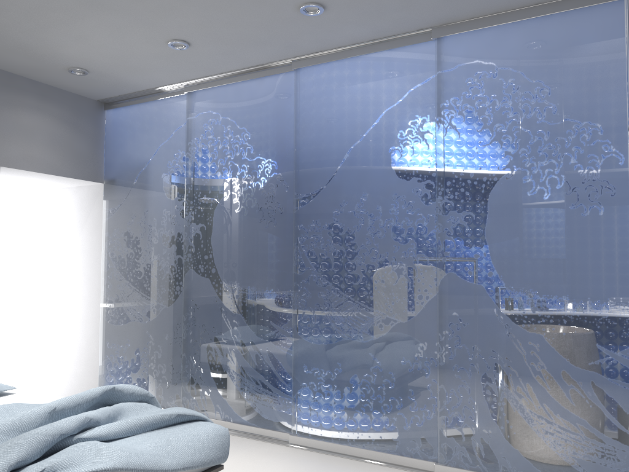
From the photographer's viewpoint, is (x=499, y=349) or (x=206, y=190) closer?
(x=499, y=349)

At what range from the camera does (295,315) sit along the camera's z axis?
384 centimetres

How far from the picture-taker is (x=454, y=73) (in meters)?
3.33

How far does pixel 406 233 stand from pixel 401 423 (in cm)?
119

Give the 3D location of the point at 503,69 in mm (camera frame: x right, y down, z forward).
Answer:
(1108, -975, 3185)

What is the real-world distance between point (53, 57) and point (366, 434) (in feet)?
11.3

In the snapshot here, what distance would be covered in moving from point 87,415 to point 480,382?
211cm

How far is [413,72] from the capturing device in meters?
3.49

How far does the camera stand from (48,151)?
4533 millimetres

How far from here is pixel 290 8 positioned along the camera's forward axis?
125 inches

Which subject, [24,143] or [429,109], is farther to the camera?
[24,143]

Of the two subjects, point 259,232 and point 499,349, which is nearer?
point 499,349

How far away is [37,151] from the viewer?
14.6 ft

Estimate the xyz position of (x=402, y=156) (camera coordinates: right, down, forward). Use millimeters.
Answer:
(562, -511, 3500)

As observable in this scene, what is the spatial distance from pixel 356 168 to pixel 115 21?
1766 mm

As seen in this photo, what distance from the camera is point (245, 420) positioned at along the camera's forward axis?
159 inches

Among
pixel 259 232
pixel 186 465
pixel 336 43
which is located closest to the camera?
pixel 186 465

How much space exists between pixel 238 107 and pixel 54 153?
1.66 meters

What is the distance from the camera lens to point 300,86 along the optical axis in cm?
392

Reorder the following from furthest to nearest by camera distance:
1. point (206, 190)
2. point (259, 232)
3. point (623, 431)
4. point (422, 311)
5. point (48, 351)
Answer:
point (48, 351) > point (206, 190) > point (259, 232) > point (422, 311) > point (623, 431)

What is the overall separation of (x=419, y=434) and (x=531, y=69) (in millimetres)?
2263

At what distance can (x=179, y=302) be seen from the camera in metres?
4.46

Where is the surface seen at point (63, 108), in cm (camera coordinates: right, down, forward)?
(-215, -109, 467)
